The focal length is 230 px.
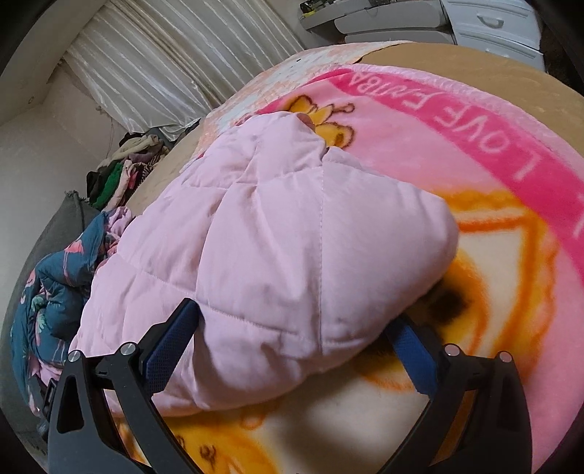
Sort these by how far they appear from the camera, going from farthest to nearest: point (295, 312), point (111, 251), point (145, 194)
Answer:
point (145, 194) > point (111, 251) > point (295, 312)

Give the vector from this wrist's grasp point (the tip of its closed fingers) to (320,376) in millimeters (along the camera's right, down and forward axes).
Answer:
(19, 56, 2)

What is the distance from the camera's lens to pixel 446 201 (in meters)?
0.135

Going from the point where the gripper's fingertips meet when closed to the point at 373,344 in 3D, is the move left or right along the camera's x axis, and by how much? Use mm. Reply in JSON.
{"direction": "right", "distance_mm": 51}

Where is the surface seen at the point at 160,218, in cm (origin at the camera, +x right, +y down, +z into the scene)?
(-10.1, -1.7, 15.3)

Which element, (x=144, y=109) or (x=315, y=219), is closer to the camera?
(x=315, y=219)

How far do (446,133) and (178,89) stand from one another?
258.0 cm

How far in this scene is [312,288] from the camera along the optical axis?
0.271 feet

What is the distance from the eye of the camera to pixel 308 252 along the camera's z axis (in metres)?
0.086

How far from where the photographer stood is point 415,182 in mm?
159

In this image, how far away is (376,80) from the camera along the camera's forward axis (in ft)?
0.904

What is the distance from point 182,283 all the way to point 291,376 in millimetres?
77

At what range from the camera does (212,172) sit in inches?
6.18

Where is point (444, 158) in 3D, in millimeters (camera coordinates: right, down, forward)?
(133, -71, 151)

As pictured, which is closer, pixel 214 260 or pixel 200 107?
pixel 214 260

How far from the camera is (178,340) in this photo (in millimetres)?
84

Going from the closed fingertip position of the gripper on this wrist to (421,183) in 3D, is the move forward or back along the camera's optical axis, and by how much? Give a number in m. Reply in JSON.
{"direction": "forward", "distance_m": 0.026}

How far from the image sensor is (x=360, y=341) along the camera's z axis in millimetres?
85

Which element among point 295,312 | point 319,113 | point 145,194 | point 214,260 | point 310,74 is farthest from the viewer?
point 145,194

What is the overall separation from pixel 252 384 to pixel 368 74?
1.452 ft

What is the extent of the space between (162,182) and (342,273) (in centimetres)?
101.5

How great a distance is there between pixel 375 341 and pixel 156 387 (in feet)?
0.406

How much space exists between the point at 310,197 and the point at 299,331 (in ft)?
0.183

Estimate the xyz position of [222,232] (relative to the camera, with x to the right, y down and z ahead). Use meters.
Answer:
(-0.034, -0.004, 0.108)

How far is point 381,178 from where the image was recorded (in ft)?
0.302

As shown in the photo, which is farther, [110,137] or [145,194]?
[110,137]

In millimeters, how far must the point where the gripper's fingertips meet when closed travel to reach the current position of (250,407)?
104
